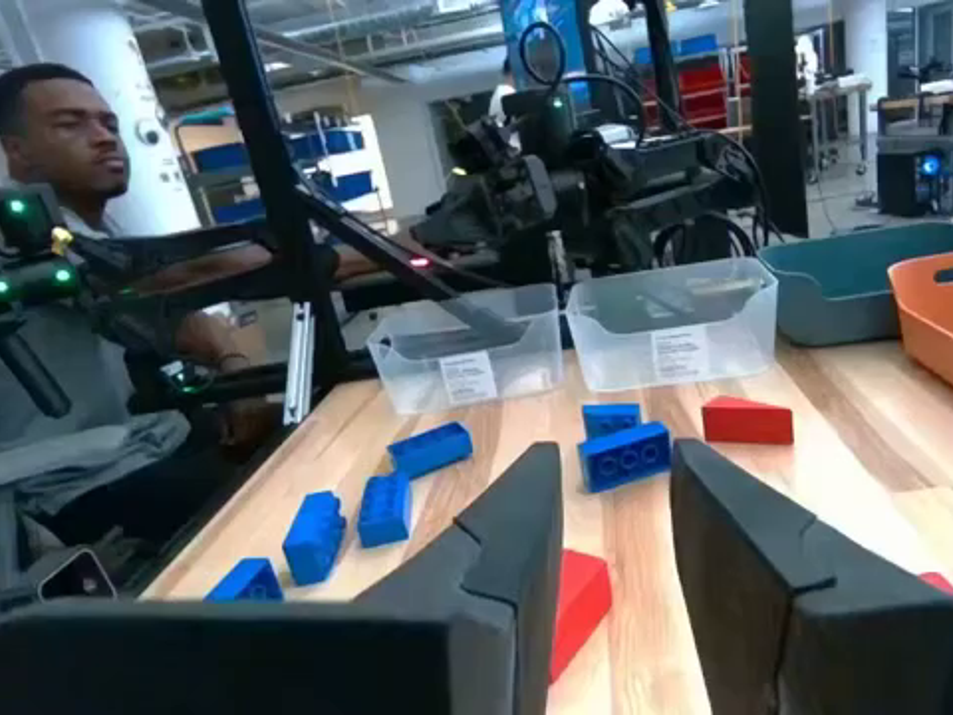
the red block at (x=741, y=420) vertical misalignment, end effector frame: 0.152 m down
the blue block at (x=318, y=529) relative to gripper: 0.161 m to the left, 0.192 m down, 0.258 m forward
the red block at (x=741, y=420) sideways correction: 0.130 m to the right
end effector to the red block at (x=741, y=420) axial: 0.338 m
